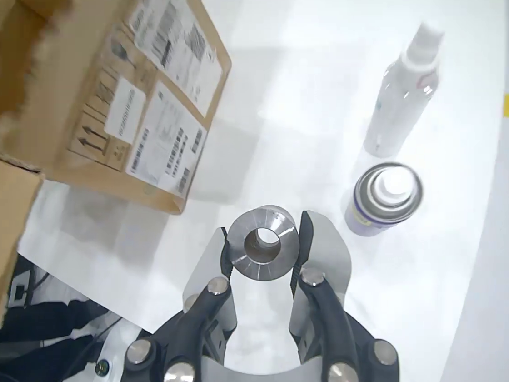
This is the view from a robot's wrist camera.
Prompt: Taking the top-left corner as the origin, which would have the minimum y pixel coordinate, the bottle located at x=402, y=102 or the metal bushing?
Response: the bottle

Prompt: After a left-right flip of the image, is the bottle located at x=402, y=102 to the right or left of the metal bushing?
Response: left

Prompt: If the bottle located at x=402, y=102 were slid straight toward the metal bushing, would it move left or right across the image?
Response: left

